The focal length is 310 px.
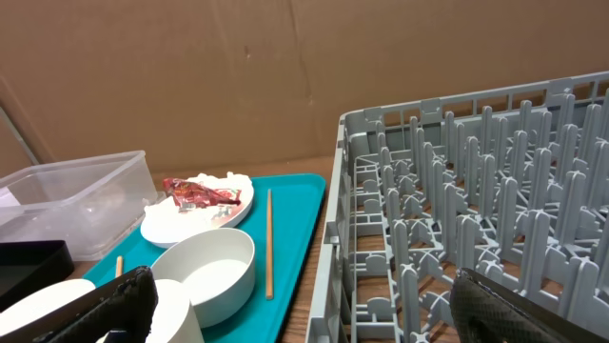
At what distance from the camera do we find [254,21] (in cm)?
55.9

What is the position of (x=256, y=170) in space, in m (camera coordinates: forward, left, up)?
(0.668, 0.098, 0.000)

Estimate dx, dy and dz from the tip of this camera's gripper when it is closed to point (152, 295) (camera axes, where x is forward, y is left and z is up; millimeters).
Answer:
(0, 46, -4)

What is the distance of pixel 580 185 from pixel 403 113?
29.6 centimetres

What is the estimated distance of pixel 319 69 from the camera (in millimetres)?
575

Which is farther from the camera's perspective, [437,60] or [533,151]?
[437,60]

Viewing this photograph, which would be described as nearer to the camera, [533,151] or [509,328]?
[509,328]

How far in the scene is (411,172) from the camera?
1.644ft

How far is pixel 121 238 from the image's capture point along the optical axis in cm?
50.2

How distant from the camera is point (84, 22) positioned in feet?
2.12

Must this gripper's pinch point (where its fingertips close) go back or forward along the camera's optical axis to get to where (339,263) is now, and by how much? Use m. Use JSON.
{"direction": "forward", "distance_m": 0.153}

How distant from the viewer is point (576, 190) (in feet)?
0.88

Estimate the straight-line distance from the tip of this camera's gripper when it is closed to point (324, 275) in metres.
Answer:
0.12

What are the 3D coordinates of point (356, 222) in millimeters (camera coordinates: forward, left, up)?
(399, -70, -68)

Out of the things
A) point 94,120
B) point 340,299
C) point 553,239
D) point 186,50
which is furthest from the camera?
point 94,120

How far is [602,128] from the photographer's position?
0.41 metres

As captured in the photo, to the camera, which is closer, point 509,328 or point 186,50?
point 509,328

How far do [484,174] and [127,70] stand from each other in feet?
2.32

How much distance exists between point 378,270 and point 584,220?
0.21m

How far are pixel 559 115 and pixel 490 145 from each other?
117mm

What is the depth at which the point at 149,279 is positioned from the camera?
9.3cm

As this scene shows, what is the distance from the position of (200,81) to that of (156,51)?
10.8 centimetres

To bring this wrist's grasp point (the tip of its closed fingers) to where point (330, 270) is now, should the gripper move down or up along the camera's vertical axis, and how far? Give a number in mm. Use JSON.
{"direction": "down", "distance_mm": 37}

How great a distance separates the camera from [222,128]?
2.240ft

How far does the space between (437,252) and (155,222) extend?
0.43 m

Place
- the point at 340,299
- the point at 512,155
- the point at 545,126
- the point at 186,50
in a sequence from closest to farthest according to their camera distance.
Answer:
the point at 340,299 → the point at 512,155 → the point at 545,126 → the point at 186,50

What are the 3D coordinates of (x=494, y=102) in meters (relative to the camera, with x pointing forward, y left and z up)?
(0.502, -0.316, 0.111)
